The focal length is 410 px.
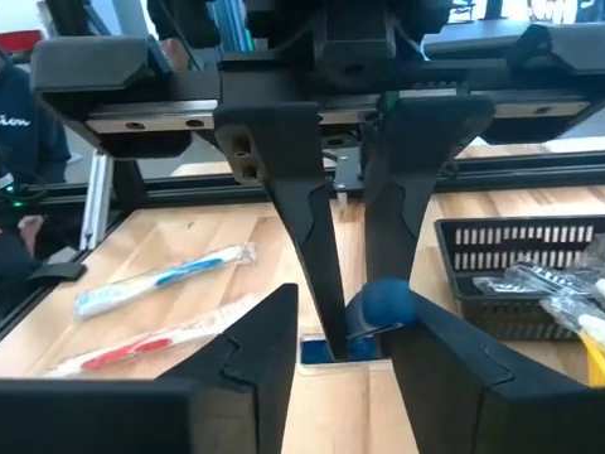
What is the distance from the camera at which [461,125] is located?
0.12m

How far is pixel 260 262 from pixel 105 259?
0.19 meters

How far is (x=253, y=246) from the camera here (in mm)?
468

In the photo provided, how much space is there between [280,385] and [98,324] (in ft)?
1.16

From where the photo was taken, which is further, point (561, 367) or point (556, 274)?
point (556, 274)

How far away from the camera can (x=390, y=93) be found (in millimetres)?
136

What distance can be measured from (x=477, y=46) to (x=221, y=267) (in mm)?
674

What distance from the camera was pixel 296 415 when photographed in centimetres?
27.1

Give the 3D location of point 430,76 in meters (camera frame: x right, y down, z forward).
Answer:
(0.042, -0.050, 0.134)

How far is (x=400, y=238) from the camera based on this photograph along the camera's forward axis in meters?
0.13

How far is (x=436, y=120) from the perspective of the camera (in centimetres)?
12.0

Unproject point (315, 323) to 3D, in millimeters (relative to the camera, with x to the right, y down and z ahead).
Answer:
(12, 82, 347)

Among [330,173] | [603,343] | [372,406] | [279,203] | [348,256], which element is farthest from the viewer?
[330,173]

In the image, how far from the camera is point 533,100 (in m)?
0.14

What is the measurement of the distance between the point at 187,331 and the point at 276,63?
0.924 feet

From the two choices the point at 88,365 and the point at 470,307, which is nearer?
the point at 470,307

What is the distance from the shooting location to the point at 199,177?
626mm
